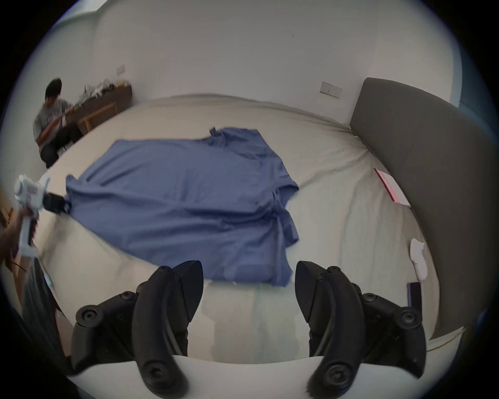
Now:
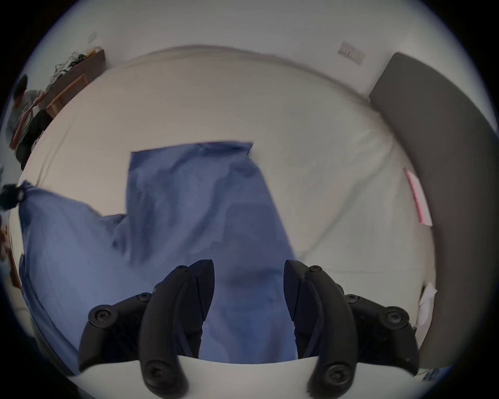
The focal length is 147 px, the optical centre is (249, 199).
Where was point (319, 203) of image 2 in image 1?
[294, 175]
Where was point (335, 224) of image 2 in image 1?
[304, 184]
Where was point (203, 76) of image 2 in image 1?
[226, 120]
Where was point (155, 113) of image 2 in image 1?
[202, 138]
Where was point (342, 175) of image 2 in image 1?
[309, 167]
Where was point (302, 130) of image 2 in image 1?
[286, 148]
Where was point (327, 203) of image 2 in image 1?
[299, 176]
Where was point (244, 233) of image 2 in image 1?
[257, 181]
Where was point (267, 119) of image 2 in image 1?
[266, 144]
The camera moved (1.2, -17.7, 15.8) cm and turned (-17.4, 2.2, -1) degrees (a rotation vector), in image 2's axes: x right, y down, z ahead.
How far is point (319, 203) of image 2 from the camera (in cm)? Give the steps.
Same point in image 1: (294, 175)
Lens distortion: small
Without the rotation = (294, 175) rotated by (17.4, -2.2, 1) degrees = (293, 127)
Disparity in y = 127 - 203 = -76 px
Pixels from centre = 127 - 199 = -72 px
Depth = (focal length * move down - pixels from centre * move ahead) / disparity = (147 * (-17.7) - (-72) * 15.8) / (-76) = (-2601.9 - (-1137.6)) / (-76) = -1464.3 / (-76) = 19.3 cm
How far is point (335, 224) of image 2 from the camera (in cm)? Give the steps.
Same point in image 1: (304, 184)
Lens distortion: too large to triangulate
Depth by eye ~ 17.6 cm
